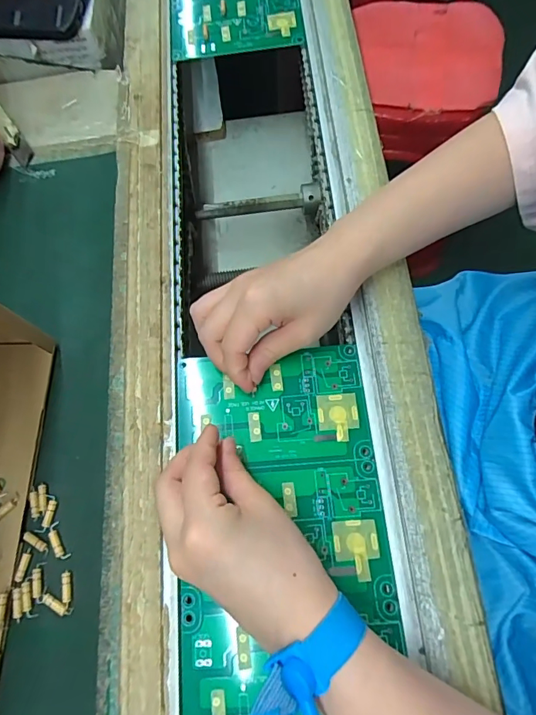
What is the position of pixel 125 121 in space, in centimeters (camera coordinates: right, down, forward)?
(-13.4, -22.2, 40.0)

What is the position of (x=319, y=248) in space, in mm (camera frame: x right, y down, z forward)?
(37, -81, 325)

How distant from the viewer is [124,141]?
0.39 meters

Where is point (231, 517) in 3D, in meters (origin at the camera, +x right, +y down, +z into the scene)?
(-0.020, 0.084, 0.236)

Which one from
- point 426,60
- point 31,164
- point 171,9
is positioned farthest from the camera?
point 426,60

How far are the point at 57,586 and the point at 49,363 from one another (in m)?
0.15

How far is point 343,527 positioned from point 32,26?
19.89 inches

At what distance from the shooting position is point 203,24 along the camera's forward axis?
1.453 ft

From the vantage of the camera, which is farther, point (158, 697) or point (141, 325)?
point (141, 325)

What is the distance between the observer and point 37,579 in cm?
28.6

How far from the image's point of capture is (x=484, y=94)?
2.415 feet

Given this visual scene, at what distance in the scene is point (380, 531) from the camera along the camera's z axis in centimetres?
30.2

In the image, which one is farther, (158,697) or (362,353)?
(362,353)

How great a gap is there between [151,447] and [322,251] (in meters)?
0.19

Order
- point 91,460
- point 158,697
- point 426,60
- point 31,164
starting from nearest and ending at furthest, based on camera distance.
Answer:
1. point 158,697
2. point 91,460
3. point 31,164
4. point 426,60

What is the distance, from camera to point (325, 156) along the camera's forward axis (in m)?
0.40

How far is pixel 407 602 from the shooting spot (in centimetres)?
28.5

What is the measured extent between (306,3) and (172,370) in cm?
40.3

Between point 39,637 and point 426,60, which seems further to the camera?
point 426,60

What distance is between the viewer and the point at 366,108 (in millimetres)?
391

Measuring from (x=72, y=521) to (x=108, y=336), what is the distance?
0.13 meters

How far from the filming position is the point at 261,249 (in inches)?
19.72

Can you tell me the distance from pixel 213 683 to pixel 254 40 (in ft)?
1.78
